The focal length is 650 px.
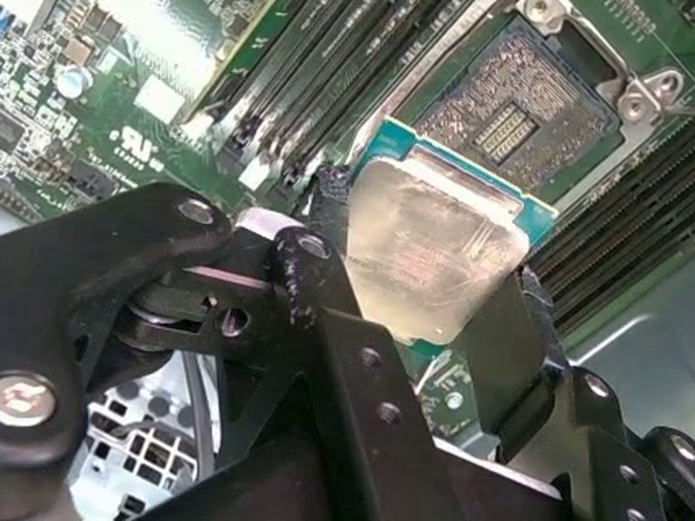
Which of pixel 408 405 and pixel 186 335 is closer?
pixel 408 405

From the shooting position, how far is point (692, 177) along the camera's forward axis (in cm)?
21.9

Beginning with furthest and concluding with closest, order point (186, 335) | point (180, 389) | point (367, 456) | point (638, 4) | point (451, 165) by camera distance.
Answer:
point (180, 389) > point (638, 4) > point (451, 165) > point (186, 335) > point (367, 456)

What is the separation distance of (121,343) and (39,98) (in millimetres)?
159

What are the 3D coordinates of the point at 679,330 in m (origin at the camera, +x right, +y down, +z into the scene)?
(0.121, 0.025, 0.228)

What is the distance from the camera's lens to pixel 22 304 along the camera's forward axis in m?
0.072

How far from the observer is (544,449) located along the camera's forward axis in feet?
0.346

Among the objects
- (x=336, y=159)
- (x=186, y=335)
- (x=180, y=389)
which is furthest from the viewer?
(x=180, y=389)

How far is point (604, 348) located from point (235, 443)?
0.196 metres

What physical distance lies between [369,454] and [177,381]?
0.253 metres

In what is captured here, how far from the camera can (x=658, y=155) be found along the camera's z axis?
0.217 meters

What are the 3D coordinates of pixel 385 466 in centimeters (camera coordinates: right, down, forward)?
(0.4, 2.2, 7.0)

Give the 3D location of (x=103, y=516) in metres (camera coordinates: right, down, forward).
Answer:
(-0.078, 0.082, 0.207)

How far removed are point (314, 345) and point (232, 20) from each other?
0.493 ft

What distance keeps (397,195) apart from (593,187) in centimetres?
11.7

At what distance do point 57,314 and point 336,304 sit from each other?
41 millimetres

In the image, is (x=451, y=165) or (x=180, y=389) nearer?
(x=451, y=165)

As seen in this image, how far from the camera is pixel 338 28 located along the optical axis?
0.667 feet

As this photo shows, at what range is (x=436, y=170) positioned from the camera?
13.7 cm

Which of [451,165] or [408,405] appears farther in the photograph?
[451,165]

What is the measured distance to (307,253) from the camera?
112 millimetres

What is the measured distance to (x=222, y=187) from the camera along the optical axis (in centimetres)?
23.8

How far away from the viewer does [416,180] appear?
0.137m
